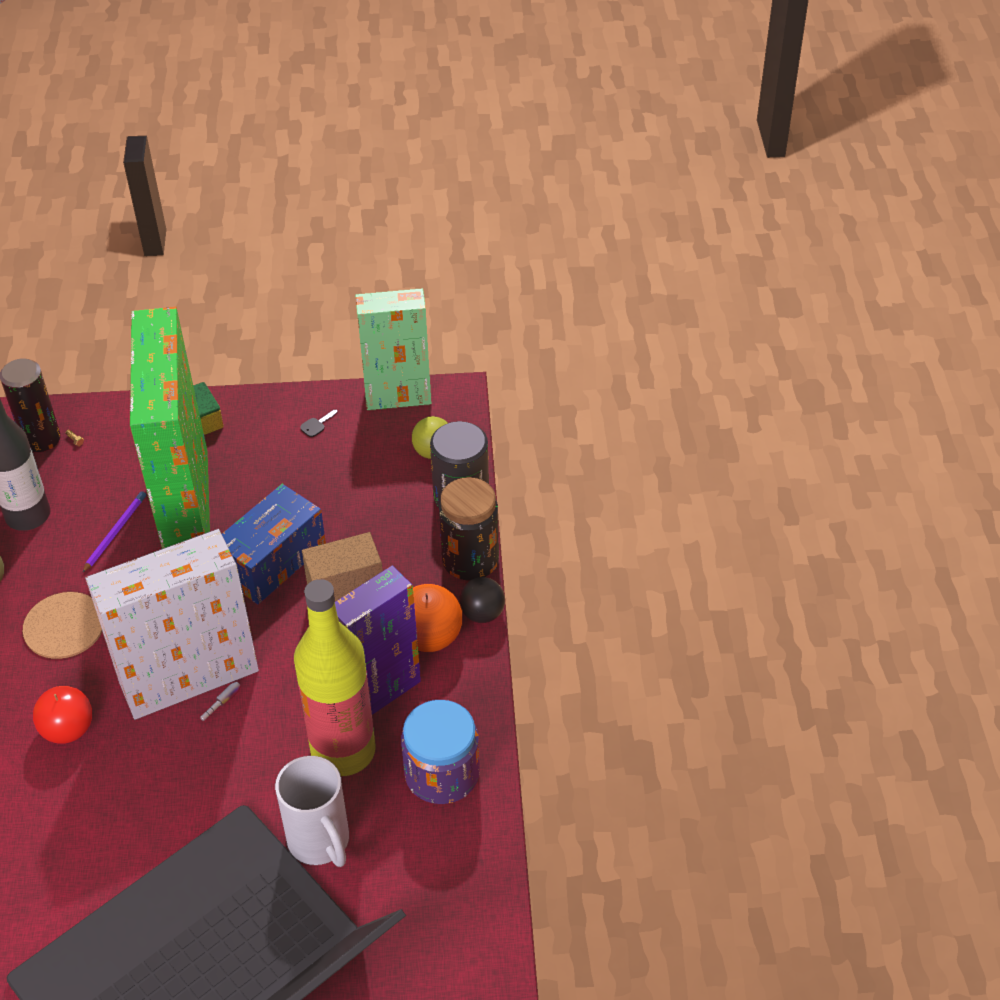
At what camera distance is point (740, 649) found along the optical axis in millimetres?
3093

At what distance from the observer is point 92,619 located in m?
2.05

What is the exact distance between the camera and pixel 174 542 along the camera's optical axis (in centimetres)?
207.2

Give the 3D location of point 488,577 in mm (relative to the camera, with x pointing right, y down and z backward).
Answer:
(-15, 99, -2095)

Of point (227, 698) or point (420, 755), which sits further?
point (227, 698)

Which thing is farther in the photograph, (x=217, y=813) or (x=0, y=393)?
(x=0, y=393)

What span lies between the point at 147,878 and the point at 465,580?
1.786 feet

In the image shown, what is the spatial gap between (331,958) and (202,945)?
8.04 inches

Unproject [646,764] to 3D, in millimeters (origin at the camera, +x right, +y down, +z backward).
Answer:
(261, 471, -2931)

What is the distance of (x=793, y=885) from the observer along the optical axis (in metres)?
2.77

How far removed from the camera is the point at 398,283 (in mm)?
3776

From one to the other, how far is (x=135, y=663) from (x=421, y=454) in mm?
513

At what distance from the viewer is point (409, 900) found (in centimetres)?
180.2

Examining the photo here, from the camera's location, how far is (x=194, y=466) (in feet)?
6.70

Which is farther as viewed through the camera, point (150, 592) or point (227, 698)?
point (227, 698)

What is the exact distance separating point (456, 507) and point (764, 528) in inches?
55.33

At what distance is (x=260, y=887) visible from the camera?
179.9 centimetres
